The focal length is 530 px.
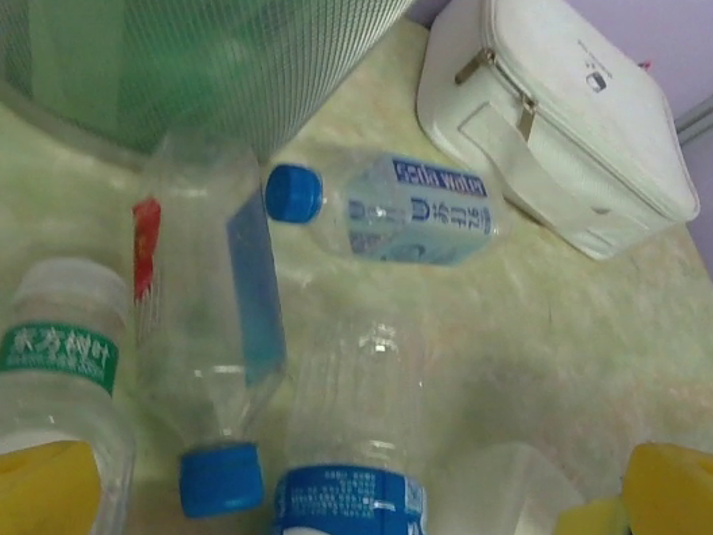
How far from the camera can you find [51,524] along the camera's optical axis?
0.08m

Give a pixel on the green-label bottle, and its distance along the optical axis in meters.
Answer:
(50, 380), 0.171 meters

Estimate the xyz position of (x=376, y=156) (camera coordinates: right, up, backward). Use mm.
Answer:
(11, 64, -306)

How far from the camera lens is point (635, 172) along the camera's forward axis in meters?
0.42

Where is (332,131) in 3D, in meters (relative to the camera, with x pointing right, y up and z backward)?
(-0.017, 0.097, -0.381)

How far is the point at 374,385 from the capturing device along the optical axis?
0.745ft

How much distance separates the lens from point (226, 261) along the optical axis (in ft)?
0.74

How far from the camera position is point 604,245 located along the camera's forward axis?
0.49 metres

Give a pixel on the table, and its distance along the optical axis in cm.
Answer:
[597, 351], 44.5 cm

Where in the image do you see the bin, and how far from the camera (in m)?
[192, 42], 0.208 m

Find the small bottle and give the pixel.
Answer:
[393, 211]

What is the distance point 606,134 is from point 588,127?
0.085 ft

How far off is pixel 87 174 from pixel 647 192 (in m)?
0.41

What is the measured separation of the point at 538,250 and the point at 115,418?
14.94 inches

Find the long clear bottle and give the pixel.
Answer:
(214, 339)

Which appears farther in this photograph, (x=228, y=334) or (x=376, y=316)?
(x=376, y=316)

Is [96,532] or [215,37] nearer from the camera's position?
[96,532]

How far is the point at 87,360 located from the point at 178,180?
8.6 cm

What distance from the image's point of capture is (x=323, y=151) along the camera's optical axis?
365 millimetres

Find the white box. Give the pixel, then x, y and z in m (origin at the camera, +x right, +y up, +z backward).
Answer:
(557,122), at (0.150, 0.108, -0.396)

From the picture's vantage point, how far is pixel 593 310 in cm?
47.1

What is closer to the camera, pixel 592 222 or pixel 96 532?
pixel 96 532

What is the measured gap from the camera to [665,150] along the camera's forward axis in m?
0.49
